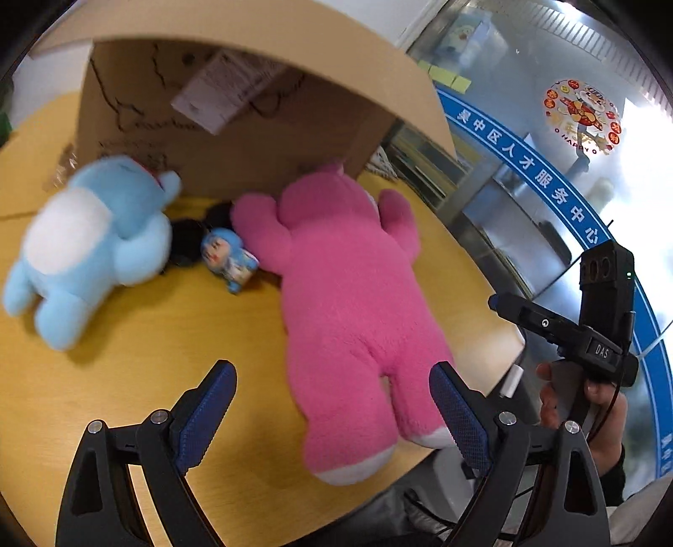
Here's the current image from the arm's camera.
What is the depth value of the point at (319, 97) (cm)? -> about 25.5 cm
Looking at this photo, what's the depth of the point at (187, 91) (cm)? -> about 18.1 cm
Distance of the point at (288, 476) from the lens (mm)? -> about 167 mm
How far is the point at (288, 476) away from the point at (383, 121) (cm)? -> about 44.4 cm
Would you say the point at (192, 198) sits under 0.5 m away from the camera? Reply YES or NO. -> YES
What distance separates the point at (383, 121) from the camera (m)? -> about 0.325 m
